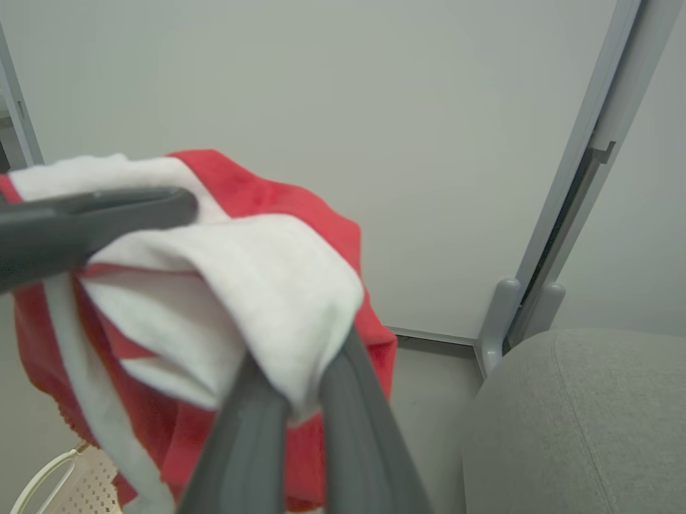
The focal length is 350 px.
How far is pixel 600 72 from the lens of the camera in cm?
48.9

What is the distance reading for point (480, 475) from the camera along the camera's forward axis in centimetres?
42.2

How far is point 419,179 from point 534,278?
309 mm

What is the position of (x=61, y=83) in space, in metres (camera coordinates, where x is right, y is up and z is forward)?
(-0.504, 0.312, 0.564)

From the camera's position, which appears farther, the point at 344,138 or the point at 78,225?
the point at 344,138

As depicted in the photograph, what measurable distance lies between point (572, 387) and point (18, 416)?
87.6 centimetres

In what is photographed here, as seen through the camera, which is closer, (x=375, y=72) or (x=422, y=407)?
(x=375, y=72)

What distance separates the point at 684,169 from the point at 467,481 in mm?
552

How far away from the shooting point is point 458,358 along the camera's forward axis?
0.83 metres

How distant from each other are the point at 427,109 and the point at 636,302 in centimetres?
53.2

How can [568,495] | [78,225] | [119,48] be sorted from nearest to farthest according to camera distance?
[78,225] < [568,495] < [119,48]

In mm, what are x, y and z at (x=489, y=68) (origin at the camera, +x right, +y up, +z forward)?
(205, 264, 501)

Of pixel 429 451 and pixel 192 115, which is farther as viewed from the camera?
pixel 429 451

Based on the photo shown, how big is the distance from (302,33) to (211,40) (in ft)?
0.47

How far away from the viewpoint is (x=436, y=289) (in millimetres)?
711

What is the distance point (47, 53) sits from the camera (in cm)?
53.8

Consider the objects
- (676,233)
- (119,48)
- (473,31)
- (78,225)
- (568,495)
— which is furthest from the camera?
(676,233)

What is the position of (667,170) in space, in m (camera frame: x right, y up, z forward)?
(0.487, 0.129, 0.546)

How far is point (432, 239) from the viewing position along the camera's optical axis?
2.140 feet

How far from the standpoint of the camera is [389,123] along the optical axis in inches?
21.77

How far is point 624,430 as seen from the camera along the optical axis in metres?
0.30

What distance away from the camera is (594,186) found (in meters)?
0.57

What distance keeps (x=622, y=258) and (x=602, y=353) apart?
34.0cm
